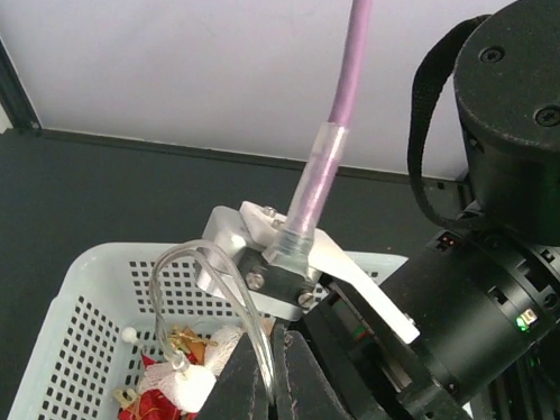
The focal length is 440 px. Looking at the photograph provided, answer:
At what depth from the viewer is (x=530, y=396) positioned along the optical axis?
459 millimetres

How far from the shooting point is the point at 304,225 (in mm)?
140

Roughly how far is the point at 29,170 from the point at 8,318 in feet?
0.76

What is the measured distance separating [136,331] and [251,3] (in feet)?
1.32

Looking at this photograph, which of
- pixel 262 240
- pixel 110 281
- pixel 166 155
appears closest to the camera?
pixel 262 240

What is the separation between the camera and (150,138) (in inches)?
28.64

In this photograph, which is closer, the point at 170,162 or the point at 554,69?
the point at 554,69

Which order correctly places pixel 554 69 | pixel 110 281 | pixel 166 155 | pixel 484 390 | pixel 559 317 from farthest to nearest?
pixel 166 155, pixel 484 390, pixel 110 281, pixel 559 317, pixel 554 69

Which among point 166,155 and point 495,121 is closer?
point 495,121

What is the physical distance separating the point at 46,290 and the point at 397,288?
0.46 metres

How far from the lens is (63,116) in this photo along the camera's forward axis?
711 millimetres

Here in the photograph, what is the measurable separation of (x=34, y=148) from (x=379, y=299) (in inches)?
25.44

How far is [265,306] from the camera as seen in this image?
0.484ft

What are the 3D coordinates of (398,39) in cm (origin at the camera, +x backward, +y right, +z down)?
(-54.4, 14.8, -21.1)

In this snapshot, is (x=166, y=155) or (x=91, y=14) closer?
(x=91, y=14)

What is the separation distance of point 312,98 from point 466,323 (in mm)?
508

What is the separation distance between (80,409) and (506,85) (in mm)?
419

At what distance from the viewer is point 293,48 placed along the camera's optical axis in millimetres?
570

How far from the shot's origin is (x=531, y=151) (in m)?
0.11

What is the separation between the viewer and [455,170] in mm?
698

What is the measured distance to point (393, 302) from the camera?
0.18 m

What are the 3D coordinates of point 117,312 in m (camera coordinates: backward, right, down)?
(-0.455, -0.169, 0.107)

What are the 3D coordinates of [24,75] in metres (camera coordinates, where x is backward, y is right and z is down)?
(-0.655, -0.391, -0.205)
